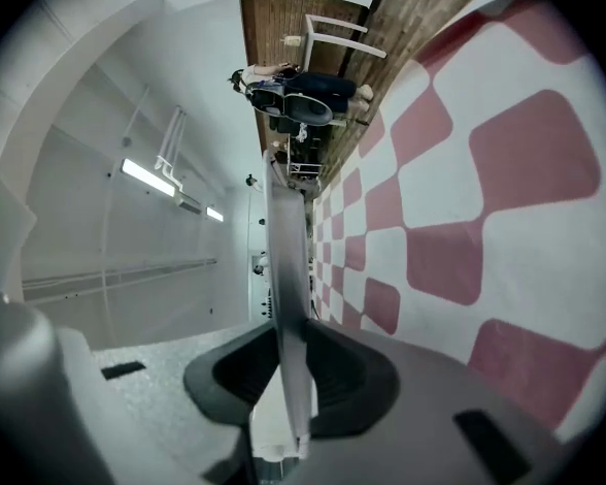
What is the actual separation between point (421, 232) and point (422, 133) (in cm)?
10.5

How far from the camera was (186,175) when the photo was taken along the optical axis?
8.476 ft

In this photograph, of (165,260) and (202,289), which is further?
(202,289)

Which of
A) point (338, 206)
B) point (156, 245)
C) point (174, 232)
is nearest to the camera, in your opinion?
point (338, 206)

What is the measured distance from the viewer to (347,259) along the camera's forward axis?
0.32m

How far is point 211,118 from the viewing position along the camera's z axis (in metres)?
2.26

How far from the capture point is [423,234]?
5.42 inches

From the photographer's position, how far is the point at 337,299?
368mm

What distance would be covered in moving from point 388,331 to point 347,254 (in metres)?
0.18

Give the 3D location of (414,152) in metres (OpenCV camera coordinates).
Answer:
(0.124, -0.099, 0.139)

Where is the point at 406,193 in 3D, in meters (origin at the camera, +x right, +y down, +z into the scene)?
(0.120, -0.057, 0.159)

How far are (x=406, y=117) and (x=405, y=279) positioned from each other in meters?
0.19

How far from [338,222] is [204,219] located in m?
5.40

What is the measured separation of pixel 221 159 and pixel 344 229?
459.1 centimetres

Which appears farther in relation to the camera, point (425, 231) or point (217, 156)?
point (217, 156)

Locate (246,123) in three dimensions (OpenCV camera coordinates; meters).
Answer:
(-1.101, -2.407, 2.587)

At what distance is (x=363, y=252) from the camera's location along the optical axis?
0.854 feet

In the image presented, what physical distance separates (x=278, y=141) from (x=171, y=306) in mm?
4666

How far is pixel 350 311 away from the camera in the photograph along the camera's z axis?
0.29 metres

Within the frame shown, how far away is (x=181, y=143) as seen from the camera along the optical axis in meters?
2.52

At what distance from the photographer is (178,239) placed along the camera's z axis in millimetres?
3255

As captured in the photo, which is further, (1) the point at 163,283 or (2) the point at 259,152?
(2) the point at 259,152

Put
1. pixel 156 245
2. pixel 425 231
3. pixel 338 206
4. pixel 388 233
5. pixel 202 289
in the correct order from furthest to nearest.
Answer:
pixel 202 289
pixel 156 245
pixel 338 206
pixel 388 233
pixel 425 231
